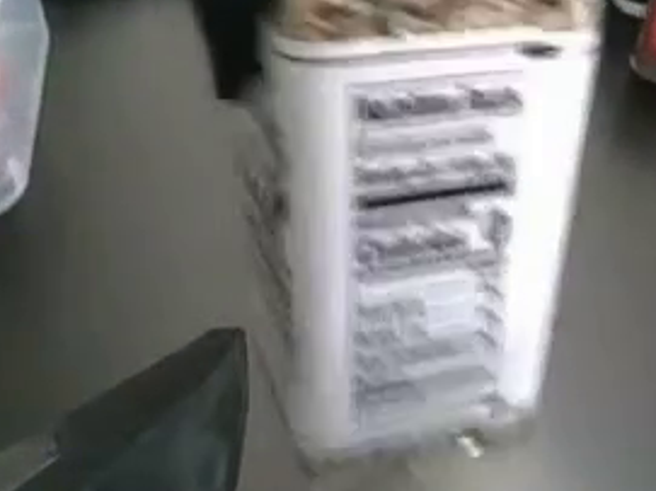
What is the distance between the camera and the surface at x=637, y=477? Report lengths in meters. Just the number.

0.315

What is the distance between the camera and the surface at x=427, y=151? Report lengths in meters. Just the number.

0.089

What is the distance between the camera and the surface at x=654, y=105? Report lengths in meters. Just the number.

0.462

What is the distance between the camera and the surface at x=209, y=124? Report lengths in meters. Just the number.

0.470

What is the distance between the camera and the surface at x=168, y=25? Report lengths in meters. Just the number.

0.537

What is the distance between the camera and the surface at x=160, y=158? Report lengths in meters. Just the number.

0.454

